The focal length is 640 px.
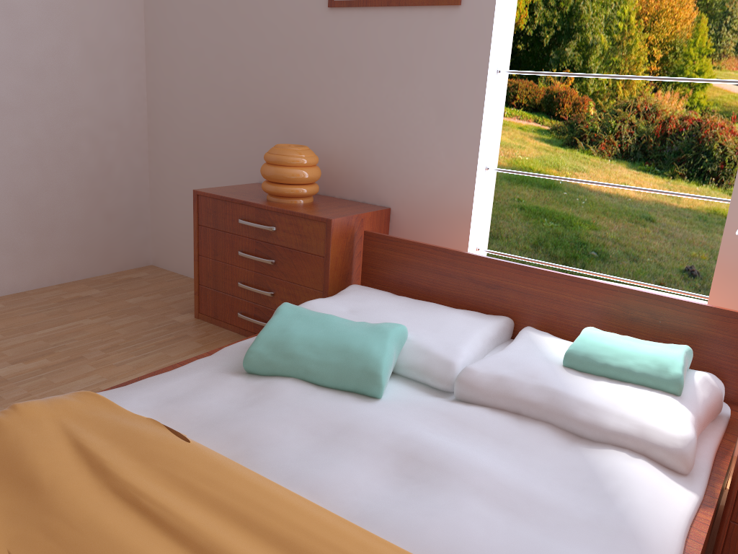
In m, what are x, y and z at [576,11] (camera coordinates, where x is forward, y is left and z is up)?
(4.07, -1.32, 1.69)

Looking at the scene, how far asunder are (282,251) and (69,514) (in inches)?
63.5

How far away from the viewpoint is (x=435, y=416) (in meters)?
1.65

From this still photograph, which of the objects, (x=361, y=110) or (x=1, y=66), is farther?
(x=1, y=66)

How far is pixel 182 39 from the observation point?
132 inches

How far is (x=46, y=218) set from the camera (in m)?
3.29

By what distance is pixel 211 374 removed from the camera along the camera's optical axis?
1786 mm

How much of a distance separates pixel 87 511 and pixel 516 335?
5.06 feet

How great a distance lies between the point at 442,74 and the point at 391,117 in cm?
29

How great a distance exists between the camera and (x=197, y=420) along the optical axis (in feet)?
5.18

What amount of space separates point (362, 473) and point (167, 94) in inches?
109

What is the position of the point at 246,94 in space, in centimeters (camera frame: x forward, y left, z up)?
(317, 61, 90)

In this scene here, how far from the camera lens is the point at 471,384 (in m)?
1.73

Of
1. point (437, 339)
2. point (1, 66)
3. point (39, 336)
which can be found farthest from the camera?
point (1, 66)

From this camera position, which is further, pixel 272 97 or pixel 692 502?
pixel 272 97

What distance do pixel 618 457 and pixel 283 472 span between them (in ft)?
2.54

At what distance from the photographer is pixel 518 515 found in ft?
4.31

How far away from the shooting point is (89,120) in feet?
11.1

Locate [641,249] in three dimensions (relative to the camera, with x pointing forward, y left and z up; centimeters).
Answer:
(420, -179, 18)

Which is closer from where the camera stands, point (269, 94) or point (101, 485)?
point (101, 485)

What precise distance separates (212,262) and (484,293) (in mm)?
1302

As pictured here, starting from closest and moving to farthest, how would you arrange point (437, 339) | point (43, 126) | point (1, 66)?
point (437, 339) < point (1, 66) < point (43, 126)

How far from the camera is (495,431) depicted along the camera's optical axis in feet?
5.27
